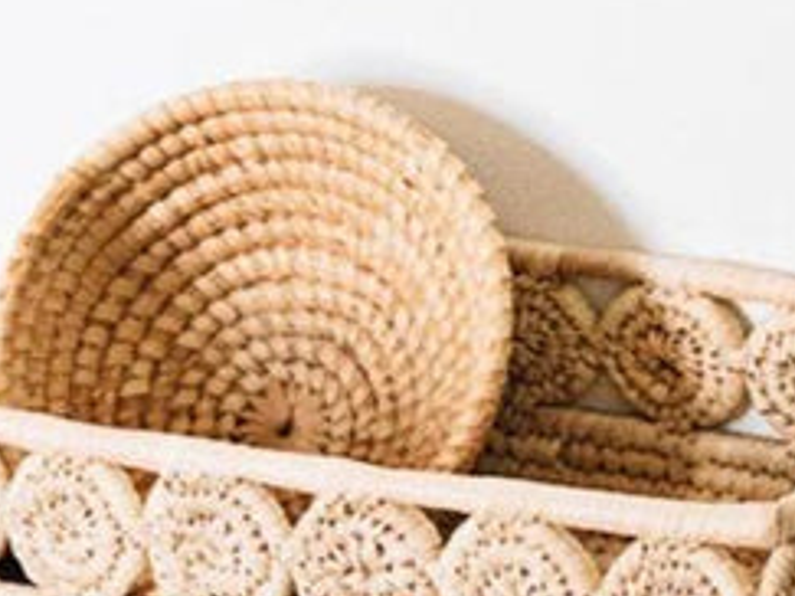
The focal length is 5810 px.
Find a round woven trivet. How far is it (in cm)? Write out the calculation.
Location: (266, 279)
Edges: (11, 273), (508, 293)
Size in the image = sqrt((508 - 11)^2 + (293 - 273)^2) = 497 px
Real size ≈ 17.9 cm
Distance = focal length * real size / size in the image = 5810 * 17.9 / 497 = 209.3 cm
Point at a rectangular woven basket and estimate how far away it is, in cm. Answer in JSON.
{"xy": [525, 587], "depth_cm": 189.6}
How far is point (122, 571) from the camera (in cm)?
195.5
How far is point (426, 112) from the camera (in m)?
2.114
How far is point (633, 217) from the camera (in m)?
2.093
